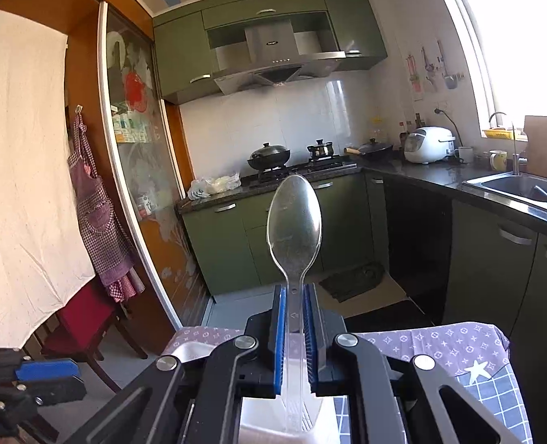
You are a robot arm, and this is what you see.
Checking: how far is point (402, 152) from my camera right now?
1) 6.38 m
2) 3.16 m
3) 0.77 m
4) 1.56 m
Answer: 4) 1.56 m
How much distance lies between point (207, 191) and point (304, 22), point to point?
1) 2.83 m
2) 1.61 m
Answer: 2) 1.61 m
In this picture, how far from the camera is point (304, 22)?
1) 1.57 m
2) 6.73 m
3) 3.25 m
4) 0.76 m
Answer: 1) 1.57 m
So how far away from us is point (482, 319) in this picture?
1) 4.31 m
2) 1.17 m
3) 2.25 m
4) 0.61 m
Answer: 4) 0.61 m
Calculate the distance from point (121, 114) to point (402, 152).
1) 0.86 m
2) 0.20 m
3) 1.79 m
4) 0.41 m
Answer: 3) 1.79 m
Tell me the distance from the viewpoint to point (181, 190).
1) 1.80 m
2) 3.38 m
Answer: 1) 1.80 m
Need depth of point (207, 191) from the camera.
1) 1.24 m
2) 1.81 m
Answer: 2) 1.81 m
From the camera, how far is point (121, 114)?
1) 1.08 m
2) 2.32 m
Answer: 1) 1.08 m
